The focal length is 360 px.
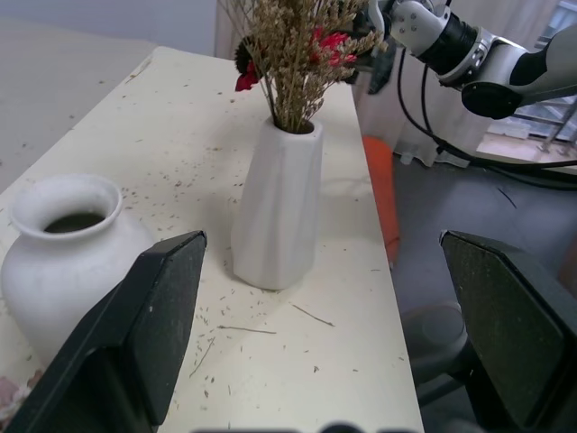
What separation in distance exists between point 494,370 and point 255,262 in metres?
0.22

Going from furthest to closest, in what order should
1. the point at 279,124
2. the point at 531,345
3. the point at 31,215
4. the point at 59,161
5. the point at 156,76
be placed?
the point at 156,76 > the point at 59,161 > the point at 279,124 > the point at 31,215 > the point at 531,345

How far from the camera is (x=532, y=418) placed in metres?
0.07

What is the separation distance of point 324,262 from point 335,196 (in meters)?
0.11

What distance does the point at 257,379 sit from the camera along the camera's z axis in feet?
0.83

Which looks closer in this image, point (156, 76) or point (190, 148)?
point (190, 148)

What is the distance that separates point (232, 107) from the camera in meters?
0.54

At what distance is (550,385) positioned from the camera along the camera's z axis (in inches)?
2.49

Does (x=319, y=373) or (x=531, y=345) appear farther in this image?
(x=319, y=373)

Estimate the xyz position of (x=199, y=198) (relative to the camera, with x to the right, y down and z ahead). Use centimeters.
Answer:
(-9.5, -2.1, 38.1)

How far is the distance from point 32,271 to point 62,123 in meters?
0.36

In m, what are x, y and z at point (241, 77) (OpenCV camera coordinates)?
(-0.033, -0.100, 0.248)

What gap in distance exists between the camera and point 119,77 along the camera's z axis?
564mm

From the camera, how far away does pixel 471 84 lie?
37.8 cm

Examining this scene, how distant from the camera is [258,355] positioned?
265 mm

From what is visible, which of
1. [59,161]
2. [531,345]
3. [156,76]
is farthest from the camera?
[156,76]

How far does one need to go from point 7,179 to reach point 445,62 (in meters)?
0.47

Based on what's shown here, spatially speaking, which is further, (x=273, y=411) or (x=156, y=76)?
(x=156, y=76)

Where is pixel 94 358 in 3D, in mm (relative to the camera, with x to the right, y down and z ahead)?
(-32, 23, 58)

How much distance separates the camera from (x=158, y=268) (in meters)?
0.07

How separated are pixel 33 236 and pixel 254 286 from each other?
0.598 ft

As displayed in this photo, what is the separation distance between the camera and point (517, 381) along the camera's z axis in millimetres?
71

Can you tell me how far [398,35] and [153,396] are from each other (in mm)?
405
